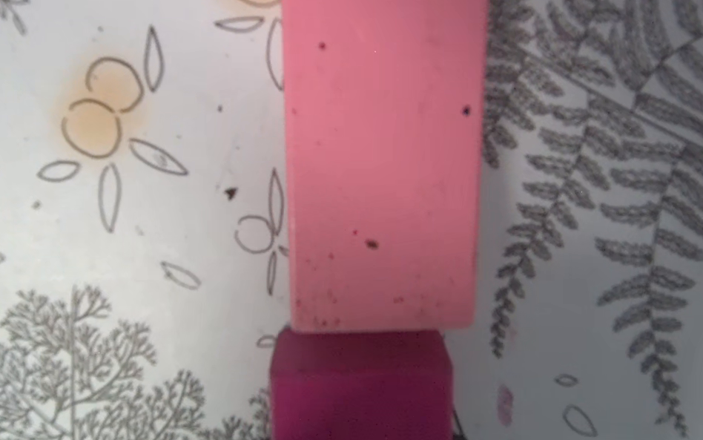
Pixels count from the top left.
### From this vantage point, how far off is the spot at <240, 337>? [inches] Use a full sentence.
In this image, the depth of the spot at <240, 337> is roughly 3.8 inches.

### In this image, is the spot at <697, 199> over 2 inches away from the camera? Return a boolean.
True

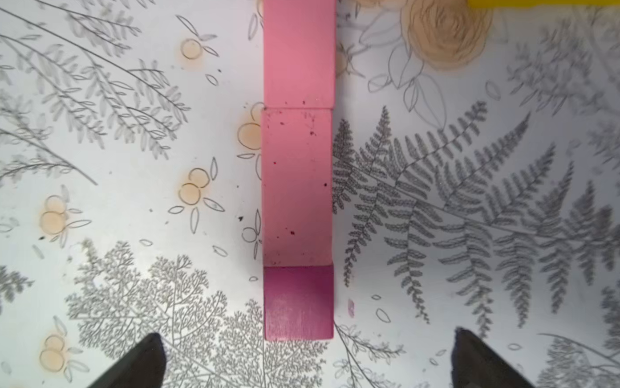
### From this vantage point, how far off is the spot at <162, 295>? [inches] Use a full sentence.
In this image, the depth of the spot at <162, 295> is roughly 5.5 inches.

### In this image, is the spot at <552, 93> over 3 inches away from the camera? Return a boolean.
True

